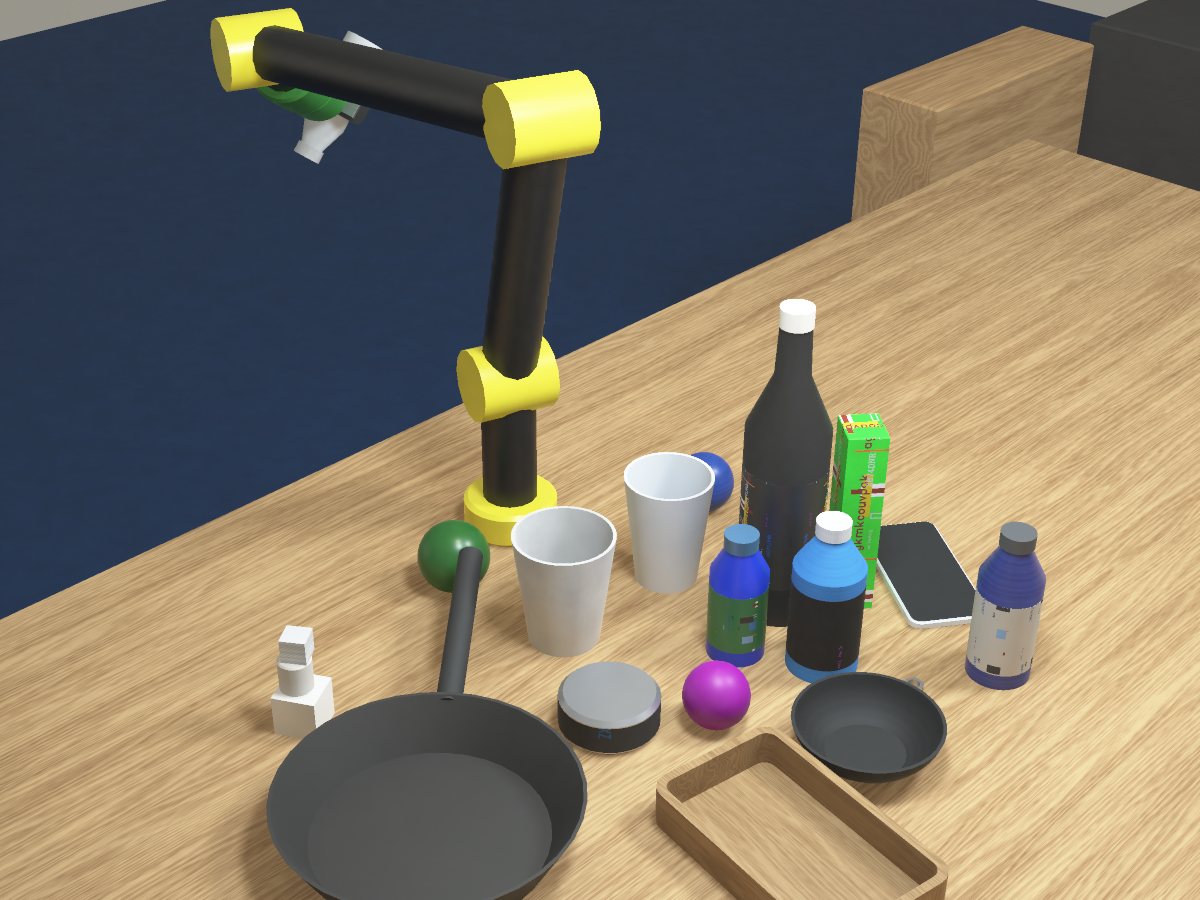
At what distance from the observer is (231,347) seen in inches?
153.41

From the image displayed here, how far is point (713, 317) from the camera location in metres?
2.086

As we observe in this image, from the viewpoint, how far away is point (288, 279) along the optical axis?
13.758 ft

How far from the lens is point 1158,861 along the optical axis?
1322 mm

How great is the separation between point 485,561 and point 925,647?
1.312 ft

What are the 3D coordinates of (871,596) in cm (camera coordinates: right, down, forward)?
(24.6, 13.3, 158.5)

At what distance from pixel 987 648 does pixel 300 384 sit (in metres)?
2.495

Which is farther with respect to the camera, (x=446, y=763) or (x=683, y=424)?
(x=683, y=424)

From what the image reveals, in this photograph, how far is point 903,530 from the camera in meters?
1.686

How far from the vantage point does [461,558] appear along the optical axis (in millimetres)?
1530

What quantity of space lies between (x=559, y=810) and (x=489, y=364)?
1.426 ft

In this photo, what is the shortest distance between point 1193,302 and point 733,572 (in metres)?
0.941

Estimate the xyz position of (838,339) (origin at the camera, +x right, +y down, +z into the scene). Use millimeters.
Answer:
(278, -129, 2040)

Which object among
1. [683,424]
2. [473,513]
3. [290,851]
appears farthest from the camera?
[683,424]

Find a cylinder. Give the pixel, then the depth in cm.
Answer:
(295, 678), 140.8 cm

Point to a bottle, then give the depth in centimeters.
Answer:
[1006, 611], 145.1 centimeters

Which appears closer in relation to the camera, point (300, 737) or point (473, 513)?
point (300, 737)

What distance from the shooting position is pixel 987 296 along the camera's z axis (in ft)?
7.021

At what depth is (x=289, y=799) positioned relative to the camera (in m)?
1.330
